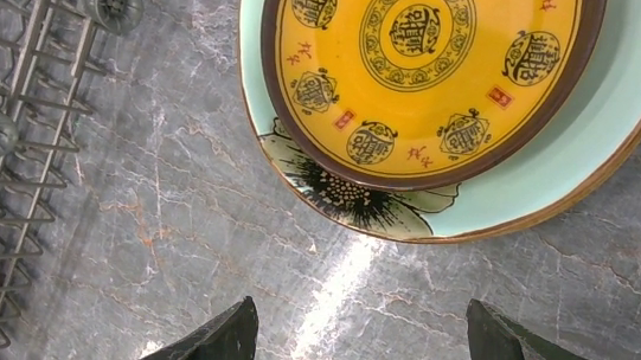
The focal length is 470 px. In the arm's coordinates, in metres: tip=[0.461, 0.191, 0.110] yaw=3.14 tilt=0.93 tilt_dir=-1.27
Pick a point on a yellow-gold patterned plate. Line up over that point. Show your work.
Yellow-gold patterned plate: at (410, 76)
Going straight down, the gripper lands at: (432, 291)
Gap right in the picture ≈ -0.001 m
Gap up in the picture ≈ 0.100 m
Picture right, in the arm's axes = (cos(yaw), sin(yaw)) = (cos(3.14), sin(3.14)) = (-1.000, 0.002)
Picture up, in the arm's axes = (-sin(yaw), cos(yaw)) = (-0.002, -1.000)
Move = gap right × picture right + gap up × picture up = -0.001 × (-1.000, 0.002) + 0.100 × (-0.002, -1.000) = (0.001, -0.100) m
New position = tip + move = (0.461, 0.191) + (0.001, -0.100) = (0.462, 0.091) m
Length of the move = √(0.001² + (-0.100)²) = 0.100 m
Already lined up (within 0.02 m)? 0.100 ≥ 0.02, so no
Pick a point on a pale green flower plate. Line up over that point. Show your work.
Pale green flower plate: at (610, 109)
Going straight down, the gripper lands at: (432, 291)
Gap right in the picture ≈ 0.079 m
Gap up in the picture ≈ 0.073 m
Picture right, in the arm's axes = (cos(yaw), sin(yaw)) = (cos(3.14), sin(3.14)) = (-1.000, 0.002)
Picture up, in the arm's axes = (-sin(yaw), cos(yaw)) = (-0.002, -1.000)
Move = gap right × picture right + gap up × picture up = 0.079 × (-1.000, 0.002) + 0.073 × (-0.002, -1.000) = (-0.079, -0.073) m
New position = tip + move = (0.461, 0.191) + (-0.079, -0.073) = (0.382, 0.118) m
Length of the move = √((-0.079)² + (-0.073)²) = 0.108 m
Already lined up (within 0.02 m)? 0.108 ≥ 0.02, so no
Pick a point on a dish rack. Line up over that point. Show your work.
Dish rack: at (31, 100)
Going straight down, the gripper lands at: (432, 291)
Gap right in the picture ≈ -0.246 m
Gap up in the picture ≈ 0.119 m
Picture right, in the arm's axes = (cos(yaw), sin(yaw)) = (cos(3.14), sin(3.14)) = (-1.000, 0.002)
Picture up, in the arm's axes = (-sin(yaw), cos(yaw)) = (-0.002, -1.000)
Move = gap right × picture right + gap up × picture up = -0.246 × (-1.000, 0.002) + 0.119 × (-0.002, -1.000) = (0.246, -0.119) m
New position = tip + move = (0.461, 0.191) + (0.246, -0.119) = (0.707, 0.072) m
Length of the move = √(0.246² + (-0.119)²) = 0.273 m
Already lined up (within 0.02 m)? 0.273 ≥ 0.02, so no
